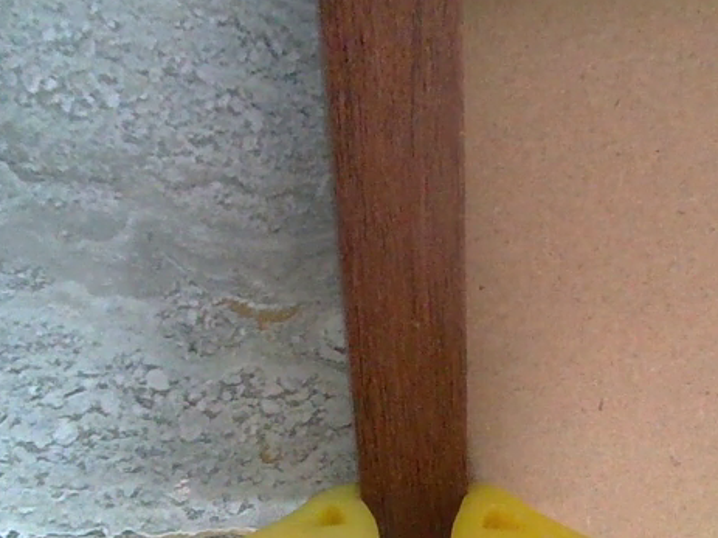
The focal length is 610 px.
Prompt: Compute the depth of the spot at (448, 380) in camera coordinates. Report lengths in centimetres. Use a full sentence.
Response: The camera's distance to the spot at (448, 380) comes out to 7.9 cm.

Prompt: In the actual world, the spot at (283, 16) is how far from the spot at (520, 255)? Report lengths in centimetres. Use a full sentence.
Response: The distance of the spot at (283, 16) from the spot at (520, 255) is about 4.4 cm.

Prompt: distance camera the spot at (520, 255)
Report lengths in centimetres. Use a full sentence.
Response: The distance between the lens and the spot at (520, 255) is 8.5 cm.

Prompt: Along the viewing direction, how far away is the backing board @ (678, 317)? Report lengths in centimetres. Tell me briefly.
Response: The scene depth at the backing board @ (678, 317) is 8.8 cm.

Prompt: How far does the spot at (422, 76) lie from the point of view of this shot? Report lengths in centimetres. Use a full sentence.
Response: Seen from the camera, the spot at (422, 76) lies at a depth of 7.0 cm.

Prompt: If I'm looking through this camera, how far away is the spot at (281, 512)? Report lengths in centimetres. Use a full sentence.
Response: Relative to the camera, the spot at (281, 512) sits at a depth of 9.9 cm.

